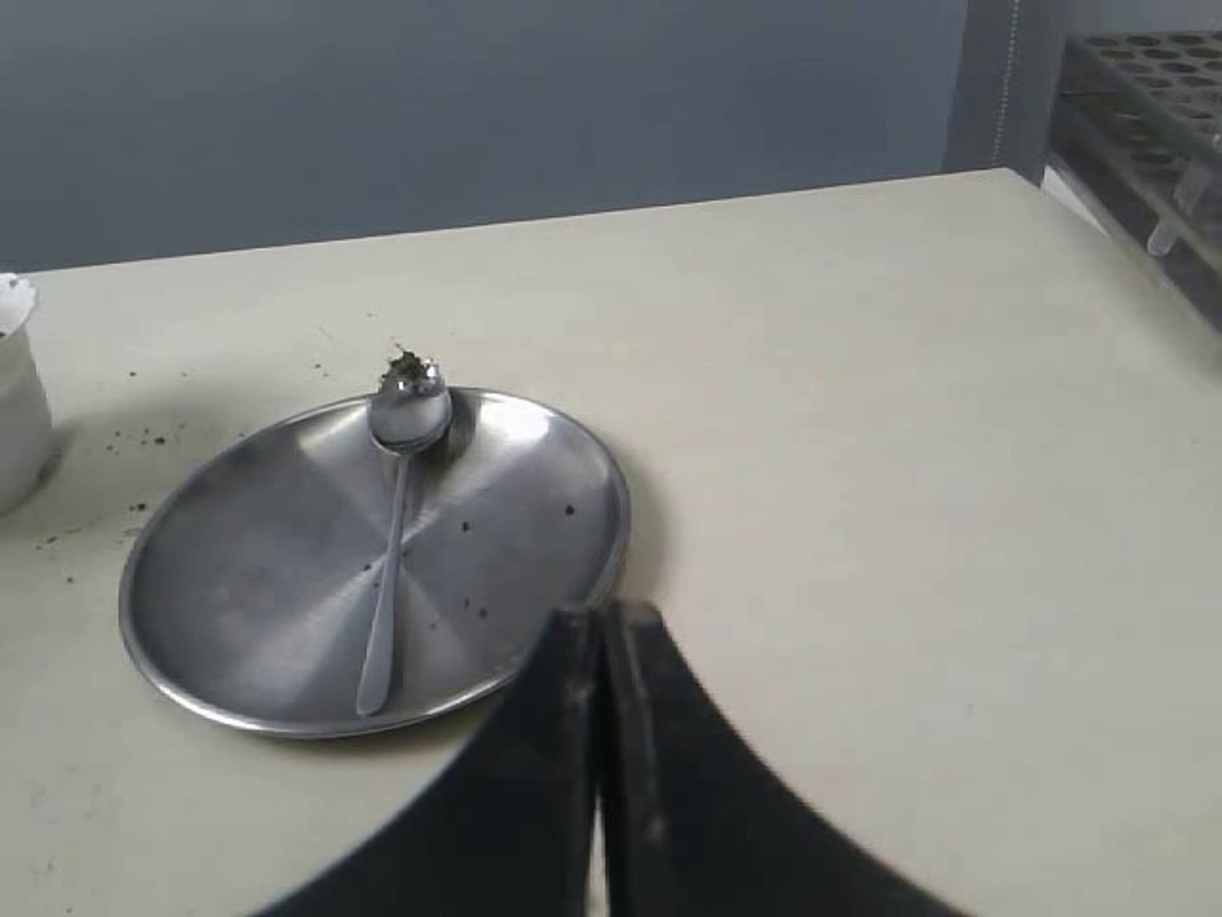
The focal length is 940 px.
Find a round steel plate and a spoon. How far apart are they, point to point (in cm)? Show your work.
Round steel plate: at (252, 574), depth ≈ 39.6 cm
Spoon: at (409, 409), depth ≈ 44.2 cm
Gap in the image plane ≈ 8.9 cm
Depth gap = 44.2 - 39.6 = 4.6 cm
Total distance = √(gap in the image plane² + depth gap²) = √(8.9² + 4.6²) = 10.0 cm
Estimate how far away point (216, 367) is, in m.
0.554
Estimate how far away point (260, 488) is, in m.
0.434
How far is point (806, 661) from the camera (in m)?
0.348
